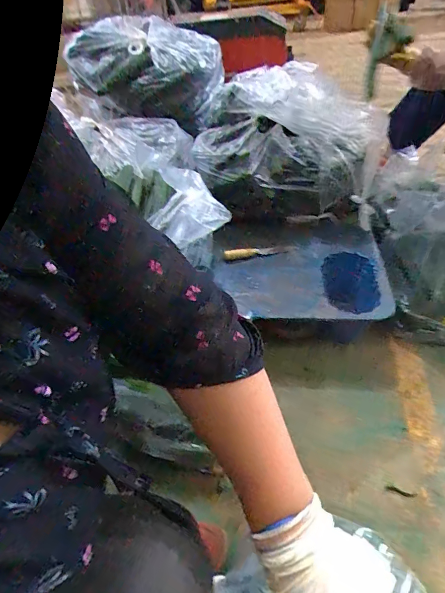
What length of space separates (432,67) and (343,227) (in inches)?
18.19

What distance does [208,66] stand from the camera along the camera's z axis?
3.803 ft

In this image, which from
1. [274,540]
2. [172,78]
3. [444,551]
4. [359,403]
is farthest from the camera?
[172,78]

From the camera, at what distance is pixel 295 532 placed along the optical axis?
0.290 m

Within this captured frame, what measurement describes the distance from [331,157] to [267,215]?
0.719 ft

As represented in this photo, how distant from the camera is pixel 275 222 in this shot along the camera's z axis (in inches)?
40.95

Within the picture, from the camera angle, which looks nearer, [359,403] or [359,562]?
[359,562]

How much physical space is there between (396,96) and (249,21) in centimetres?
56.5

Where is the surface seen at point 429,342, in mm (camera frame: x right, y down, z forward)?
(499, 110, 919)

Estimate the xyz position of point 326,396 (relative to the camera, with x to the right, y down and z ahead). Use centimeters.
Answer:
(23.6, 22.7, 86.0)

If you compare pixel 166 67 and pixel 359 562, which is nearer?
pixel 359 562

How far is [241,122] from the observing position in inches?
39.97

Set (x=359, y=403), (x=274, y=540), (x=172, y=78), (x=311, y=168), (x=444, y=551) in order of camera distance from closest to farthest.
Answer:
(x=274, y=540) → (x=444, y=551) → (x=359, y=403) → (x=311, y=168) → (x=172, y=78)

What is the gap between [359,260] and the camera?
979mm

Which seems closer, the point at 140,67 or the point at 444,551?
the point at 444,551

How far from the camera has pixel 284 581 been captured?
0.282 m

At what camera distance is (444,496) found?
68.9 centimetres

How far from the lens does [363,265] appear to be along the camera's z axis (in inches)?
38.12

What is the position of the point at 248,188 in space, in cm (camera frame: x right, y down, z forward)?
(6.8, -28.6, 100.4)

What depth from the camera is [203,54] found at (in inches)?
45.16

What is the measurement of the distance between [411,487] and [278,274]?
1.674 ft

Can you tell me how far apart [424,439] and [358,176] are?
2.089 feet

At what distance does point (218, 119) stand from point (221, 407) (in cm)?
95.8
